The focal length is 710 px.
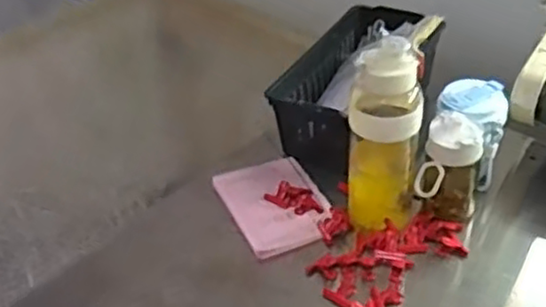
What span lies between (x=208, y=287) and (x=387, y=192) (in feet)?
0.855

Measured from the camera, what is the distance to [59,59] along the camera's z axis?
5.809 ft

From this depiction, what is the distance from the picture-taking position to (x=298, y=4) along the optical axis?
68.81 inches

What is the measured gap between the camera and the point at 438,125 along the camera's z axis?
0.895 metres

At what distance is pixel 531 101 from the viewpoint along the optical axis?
95.0 cm

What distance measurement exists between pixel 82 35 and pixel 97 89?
0.144 metres

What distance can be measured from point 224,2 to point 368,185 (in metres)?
1.005

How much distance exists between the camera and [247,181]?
39.61 inches

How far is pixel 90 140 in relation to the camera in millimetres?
1878

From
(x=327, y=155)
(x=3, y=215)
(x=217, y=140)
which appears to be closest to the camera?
(x=327, y=155)

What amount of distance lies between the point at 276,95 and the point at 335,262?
0.269 m

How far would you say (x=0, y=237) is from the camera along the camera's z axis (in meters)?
1.438

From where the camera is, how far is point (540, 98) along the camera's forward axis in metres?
0.956

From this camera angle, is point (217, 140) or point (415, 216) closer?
point (415, 216)

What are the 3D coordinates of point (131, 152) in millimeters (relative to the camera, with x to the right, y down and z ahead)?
(-374, -3, 1917)

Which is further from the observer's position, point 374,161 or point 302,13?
point 302,13

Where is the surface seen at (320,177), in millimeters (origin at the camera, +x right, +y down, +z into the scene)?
(73, 36, 1073)

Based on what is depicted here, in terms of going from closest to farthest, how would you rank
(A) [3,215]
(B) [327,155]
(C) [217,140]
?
1. (B) [327,155]
2. (A) [3,215]
3. (C) [217,140]

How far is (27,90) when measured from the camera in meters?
1.752

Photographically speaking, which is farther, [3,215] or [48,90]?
[48,90]

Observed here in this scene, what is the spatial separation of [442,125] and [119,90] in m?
1.158

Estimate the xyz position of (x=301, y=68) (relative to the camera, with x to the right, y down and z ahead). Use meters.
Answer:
(0.044, -0.130, 1.096)

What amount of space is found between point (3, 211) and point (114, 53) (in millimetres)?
543
